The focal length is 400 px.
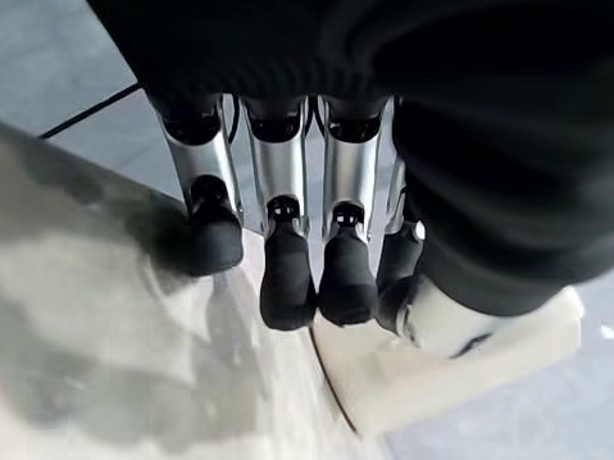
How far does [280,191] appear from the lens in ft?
0.460

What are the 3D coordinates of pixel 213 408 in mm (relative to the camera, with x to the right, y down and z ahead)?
(-21, 39, 86)

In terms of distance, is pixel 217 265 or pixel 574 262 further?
pixel 217 265

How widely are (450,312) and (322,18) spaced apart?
65 millimetres

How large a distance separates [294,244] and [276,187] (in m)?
0.020

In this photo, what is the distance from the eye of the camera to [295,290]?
12.2cm

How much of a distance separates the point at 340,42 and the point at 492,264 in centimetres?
4.5

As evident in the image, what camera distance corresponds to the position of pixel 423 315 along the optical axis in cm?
10.0

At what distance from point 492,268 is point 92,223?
7.5 cm

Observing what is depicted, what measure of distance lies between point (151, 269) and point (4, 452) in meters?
0.065

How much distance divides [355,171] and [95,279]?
0.269 ft

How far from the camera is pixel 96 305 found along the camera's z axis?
0.067 m

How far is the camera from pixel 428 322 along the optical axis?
0.100 metres

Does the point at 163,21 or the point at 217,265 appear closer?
the point at 163,21

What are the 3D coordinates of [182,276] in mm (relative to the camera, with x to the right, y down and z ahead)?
(-33, 13, 109)

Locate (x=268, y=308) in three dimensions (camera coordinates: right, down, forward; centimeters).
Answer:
(-1.2, 2.4, 11.9)

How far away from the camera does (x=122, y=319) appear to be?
0.068m

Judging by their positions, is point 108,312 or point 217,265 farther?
point 217,265

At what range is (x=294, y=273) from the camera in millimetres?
127

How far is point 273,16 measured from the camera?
67 mm

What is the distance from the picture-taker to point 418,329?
4.20 inches
